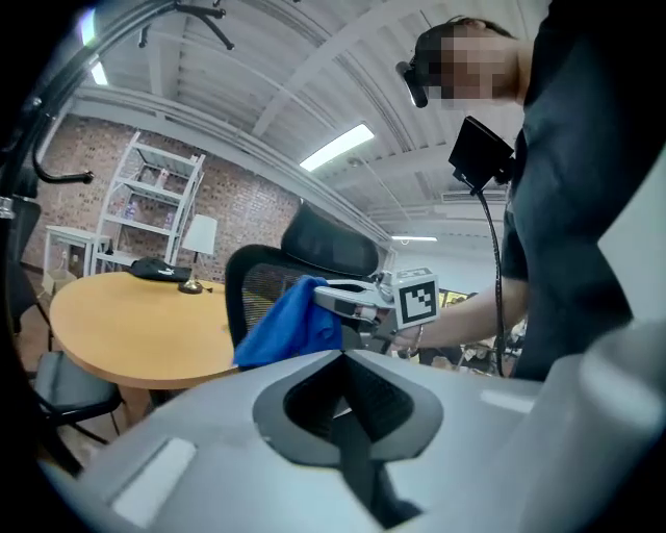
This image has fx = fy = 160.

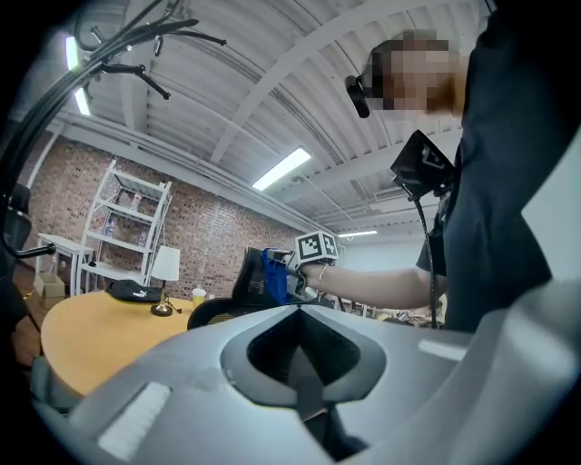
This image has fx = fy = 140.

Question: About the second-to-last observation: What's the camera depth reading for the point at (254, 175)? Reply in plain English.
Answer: About 2.27 metres from the camera.

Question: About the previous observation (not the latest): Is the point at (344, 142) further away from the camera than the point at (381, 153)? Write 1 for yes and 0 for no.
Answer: 0

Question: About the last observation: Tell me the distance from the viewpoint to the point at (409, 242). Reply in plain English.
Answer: Somewhere near 3.34 metres.

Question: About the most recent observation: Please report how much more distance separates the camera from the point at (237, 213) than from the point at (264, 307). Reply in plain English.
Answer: Close to 2.46 metres.

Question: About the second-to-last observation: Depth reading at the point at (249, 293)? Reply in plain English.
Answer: About 0.25 metres.

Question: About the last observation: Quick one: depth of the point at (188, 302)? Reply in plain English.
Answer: 0.82 metres, roughly.

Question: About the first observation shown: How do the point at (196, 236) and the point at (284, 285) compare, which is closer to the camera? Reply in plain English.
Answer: I'd say the point at (284, 285).

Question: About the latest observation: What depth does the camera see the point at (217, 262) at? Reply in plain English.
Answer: The camera is 2.44 metres from the point at (217, 262).

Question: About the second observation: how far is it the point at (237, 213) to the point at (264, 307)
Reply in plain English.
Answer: Around 2.79 metres.

